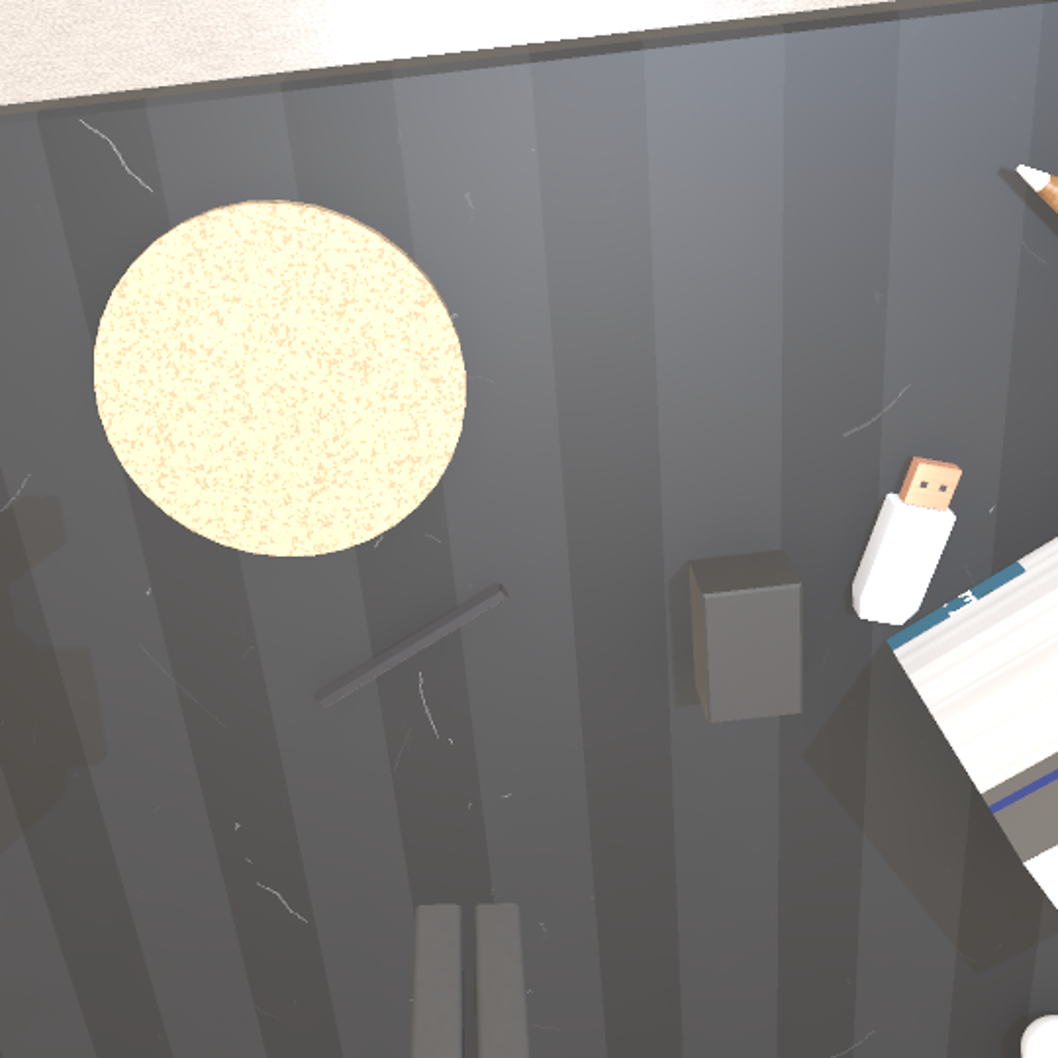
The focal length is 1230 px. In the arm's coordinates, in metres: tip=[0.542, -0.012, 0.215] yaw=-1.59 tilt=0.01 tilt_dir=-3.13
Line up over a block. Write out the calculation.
Block: at (747, 635)
Spot straight below the gripper: (456, 215)
Offset right in the picture ~ 0.075 m
Offset up in the picture ~ -0.108 m
Picture right, in the arm's axes = (cos(yaw), sin(yaw)) = (cos(-1.59), sin(-1.59)) = (-0.019, -1.000)
Picture up, in the arm's axes = (-sin(yaw), cos(yaw)) = (1.000, -0.019)
Move = offset right * picture right + offset up * picture up = 0.075 * (-0.019, -1.000) + (-0.108) * (1.000, -0.019) = (-0.109, -0.073) m
Target = tip + move = (0.542, -0.012) + (-0.109, -0.073) = (0.433, -0.085) m
Distance to move = sqrt((-0.109)**2 + (-0.073)**2) = 0.131 m
Lined up already (within 0.02 m)? 0.131 >= 0.02, so no
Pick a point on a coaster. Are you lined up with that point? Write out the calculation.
Coaster: at (281, 379)
Spot straight below the gripper: (456, 215)
Offset right in the picture ~ -0.045 m
Offset up in the picture ~ -0.039 m
Picture right, in the arm's axes = (cos(yaw), sin(yaw)) = (cos(-1.59), sin(-1.59)) = (-0.019, -1.000)
Picture up, in the arm's axes = (-sin(yaw), cos(yaw)) = (1.000, -0.019)
Move = offset right * picture right + offset up * picture up = -0.045 * (-0.019, -1.000) + (-0.039) * (1.000, -0.019) = (-0.038, 0.046) m
Target = tip + move = (0.542, -0.012) + (-0.038, 0.046) = (0.504, 0.034) m
Distance to move = sqrt((-0.038)**2 + 0.046**2) = 0.060 m
Lined up (within 0.02 m)? 0.060 >= 0.02, so no
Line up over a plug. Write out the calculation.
Plug: at (906, 543)
Spot straight below the gripper: (456, 215)
Offset right in the picture ~ 0.118 m
Offset up in the picture ~ -0.087 m
Picture right, in the arm's axes = (cos(yaw), sin(yaw)) = (cos(-1.59), sin(-1.59)) = (-0.019, -1.000)
Picture up, in the arm's axes = (-sin(yaw), cos(yaw)) = (1.000, -0.019)
Move = offset right * picture right + offset up * picture up = 0.118 * (-0.019, -1.000) + (-0.087) * (1.000, -0.019) = (-0.089, -0.116) m
Target = tip + move = (0.542, -0.012) + (-0.089, -0.116) = (0.453, -0.128) m
Distance to move = sqrt((-0.089)**2 + (-0.116)**2) = 0.146 m
Lined up already (within 0.02 m)? 0.146 >= 0.02, so no
